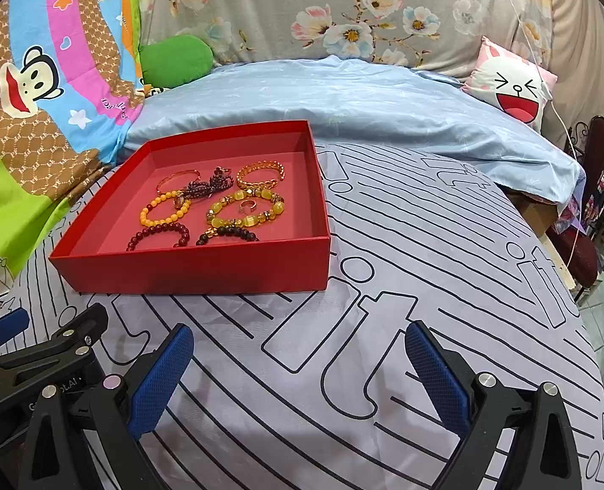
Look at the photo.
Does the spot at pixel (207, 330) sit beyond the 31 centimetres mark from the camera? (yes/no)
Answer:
No
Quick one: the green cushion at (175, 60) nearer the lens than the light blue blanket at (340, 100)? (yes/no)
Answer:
No
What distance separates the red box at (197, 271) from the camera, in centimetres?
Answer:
About 16.4 centimetres
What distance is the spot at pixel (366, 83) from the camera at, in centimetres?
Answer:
About 64.2 centimetres
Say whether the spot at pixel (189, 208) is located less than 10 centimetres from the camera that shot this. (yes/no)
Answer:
No
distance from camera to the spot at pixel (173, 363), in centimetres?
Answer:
About 8.2 centimetres
